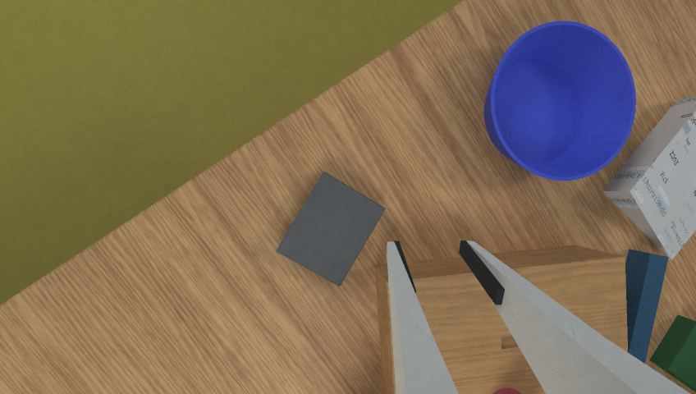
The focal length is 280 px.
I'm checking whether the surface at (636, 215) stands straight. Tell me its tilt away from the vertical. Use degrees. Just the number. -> 0
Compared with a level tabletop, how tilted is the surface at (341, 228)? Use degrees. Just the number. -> 0
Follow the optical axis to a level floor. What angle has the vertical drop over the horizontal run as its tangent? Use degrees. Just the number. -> 84
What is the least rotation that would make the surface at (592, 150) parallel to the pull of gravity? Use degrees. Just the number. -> 24
